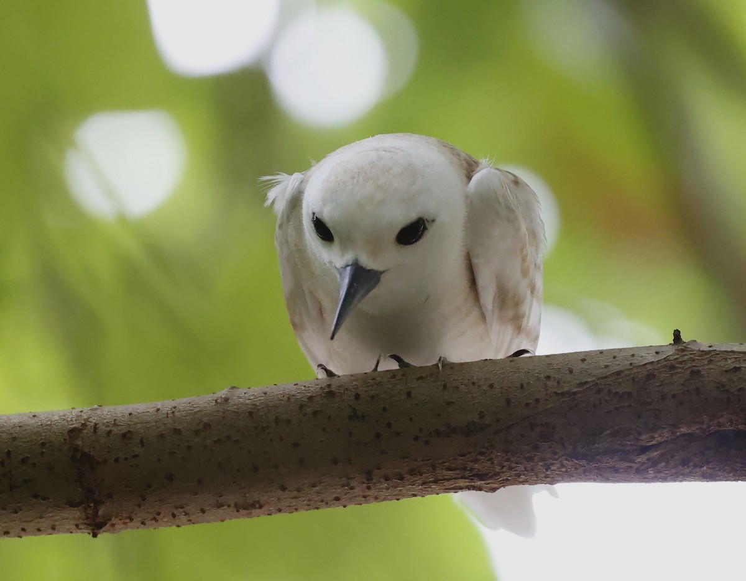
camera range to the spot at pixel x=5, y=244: 36.4 cm
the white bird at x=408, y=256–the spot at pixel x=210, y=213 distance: 10.3 cm
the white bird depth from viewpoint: 31.0 cm
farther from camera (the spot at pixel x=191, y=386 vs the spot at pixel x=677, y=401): the spot at pixel x=191, y=386
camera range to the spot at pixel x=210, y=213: 38.7 cm
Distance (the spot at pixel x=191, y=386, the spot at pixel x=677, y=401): 18.0 cm
